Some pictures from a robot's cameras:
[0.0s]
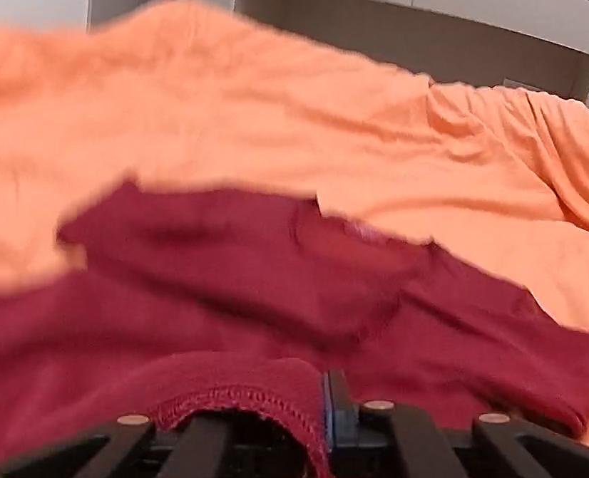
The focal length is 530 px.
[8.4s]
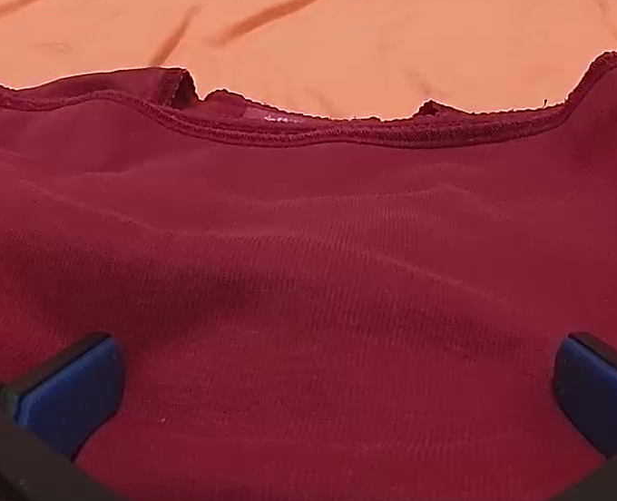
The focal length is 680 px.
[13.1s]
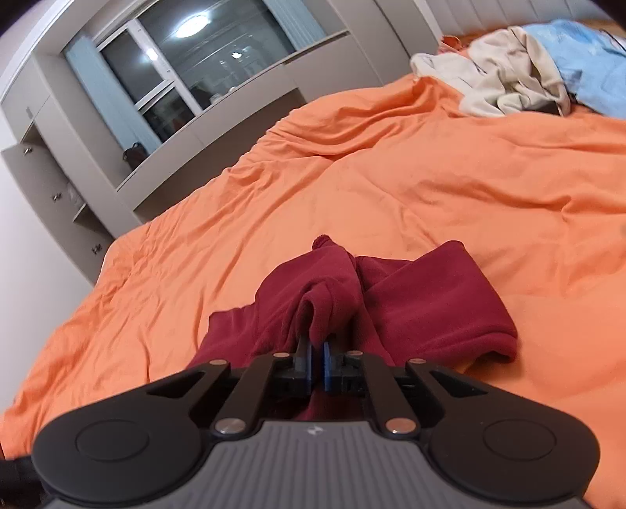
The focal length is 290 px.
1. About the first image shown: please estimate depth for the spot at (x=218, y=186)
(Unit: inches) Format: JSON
{"estimate_in": 24.8}
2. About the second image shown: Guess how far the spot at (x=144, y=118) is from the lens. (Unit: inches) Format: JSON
{"estimate_in": 12.5}
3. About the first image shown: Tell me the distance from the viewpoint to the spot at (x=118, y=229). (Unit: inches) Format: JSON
{"estimate_in": 20.5}
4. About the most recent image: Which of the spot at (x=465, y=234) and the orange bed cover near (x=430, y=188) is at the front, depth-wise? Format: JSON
{"estimate": "spot at (x=465, y=234)"}
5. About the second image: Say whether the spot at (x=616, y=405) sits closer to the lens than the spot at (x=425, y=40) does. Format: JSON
{"estimate": true}
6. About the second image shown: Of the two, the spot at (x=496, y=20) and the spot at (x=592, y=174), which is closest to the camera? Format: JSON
{"estimate": "spot at (x=592, y=174)"}
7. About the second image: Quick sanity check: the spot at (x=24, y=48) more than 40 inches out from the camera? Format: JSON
{"estimate": false}
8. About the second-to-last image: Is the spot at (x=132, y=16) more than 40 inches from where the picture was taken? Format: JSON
{"estimate": false}
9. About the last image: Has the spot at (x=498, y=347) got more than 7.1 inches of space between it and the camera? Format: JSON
{"estimate": false}
